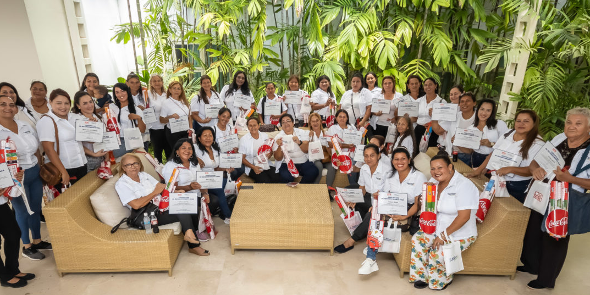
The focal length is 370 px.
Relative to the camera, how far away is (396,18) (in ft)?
18.3

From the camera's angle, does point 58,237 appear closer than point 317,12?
Yes

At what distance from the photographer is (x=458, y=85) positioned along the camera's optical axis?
14.1 feet

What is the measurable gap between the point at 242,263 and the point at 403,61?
15.3ft

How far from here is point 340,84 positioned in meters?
5.75

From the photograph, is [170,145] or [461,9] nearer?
[170,145]

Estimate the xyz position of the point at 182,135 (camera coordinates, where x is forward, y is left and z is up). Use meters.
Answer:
(4.53, 1.41, 0.15)

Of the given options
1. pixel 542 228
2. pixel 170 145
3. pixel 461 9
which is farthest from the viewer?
pixel 461 9

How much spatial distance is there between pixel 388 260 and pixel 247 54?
13.0 ft

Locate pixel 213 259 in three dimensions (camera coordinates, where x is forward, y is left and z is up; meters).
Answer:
(3.30, 0.75, -1.03)

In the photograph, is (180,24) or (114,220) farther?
(180,24)

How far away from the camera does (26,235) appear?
10.6 ft

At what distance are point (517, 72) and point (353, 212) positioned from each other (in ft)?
10.1

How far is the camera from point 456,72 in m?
5.95

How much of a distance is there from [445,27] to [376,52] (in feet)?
4.47

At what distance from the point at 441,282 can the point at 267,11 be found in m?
6.19

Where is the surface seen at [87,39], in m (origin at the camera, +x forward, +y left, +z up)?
(6.18, 3.57, 1.86)

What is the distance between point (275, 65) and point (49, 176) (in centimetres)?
472

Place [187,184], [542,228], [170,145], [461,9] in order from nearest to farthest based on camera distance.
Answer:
1. [542,228]
2. [187,184]
3. [170,145]
4. [461,9]

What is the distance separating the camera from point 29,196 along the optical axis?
3154 millimetres

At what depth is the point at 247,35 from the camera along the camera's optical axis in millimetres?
6948

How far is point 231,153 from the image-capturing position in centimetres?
393

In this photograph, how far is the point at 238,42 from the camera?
284 inches
